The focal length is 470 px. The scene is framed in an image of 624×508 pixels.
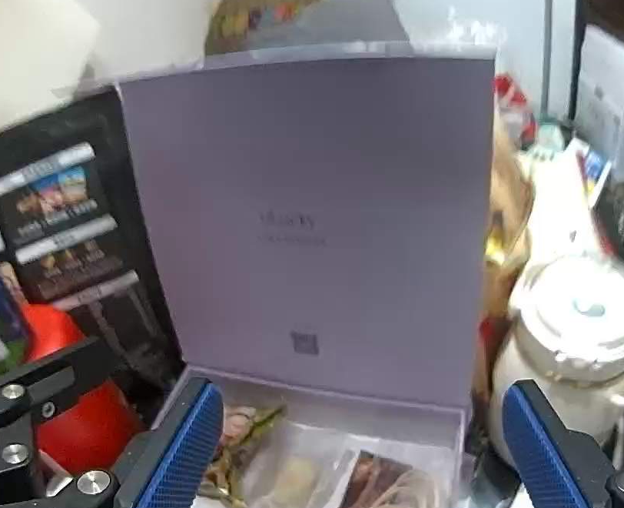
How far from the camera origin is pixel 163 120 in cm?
26.7

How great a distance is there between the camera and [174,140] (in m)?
0.27

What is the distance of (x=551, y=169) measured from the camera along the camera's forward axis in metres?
0.50

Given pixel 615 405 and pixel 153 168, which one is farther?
pixel 153 168

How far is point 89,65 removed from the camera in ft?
1.69

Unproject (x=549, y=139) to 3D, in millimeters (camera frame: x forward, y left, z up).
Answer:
(630, -351, 173)

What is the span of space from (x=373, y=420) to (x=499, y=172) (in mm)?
203

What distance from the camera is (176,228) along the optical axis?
30.3 cm

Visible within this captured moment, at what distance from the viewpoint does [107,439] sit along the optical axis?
1.008 feet

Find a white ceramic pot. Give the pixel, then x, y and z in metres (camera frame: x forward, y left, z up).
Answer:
(581, 348), at (0.214, -0.139, -0.049)

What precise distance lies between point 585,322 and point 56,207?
1.154ft

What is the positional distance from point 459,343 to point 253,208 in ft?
0.48

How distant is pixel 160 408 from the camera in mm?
395

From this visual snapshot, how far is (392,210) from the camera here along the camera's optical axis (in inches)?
9.61

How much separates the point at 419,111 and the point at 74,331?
0.858 feet

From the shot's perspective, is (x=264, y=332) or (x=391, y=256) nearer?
(x=391, y=256)

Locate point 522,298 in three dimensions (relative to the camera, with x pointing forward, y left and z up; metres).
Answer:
(0.257, -0.122, -0.026)

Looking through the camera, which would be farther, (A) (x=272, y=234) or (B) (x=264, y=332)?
(B) (x=264, y=332)
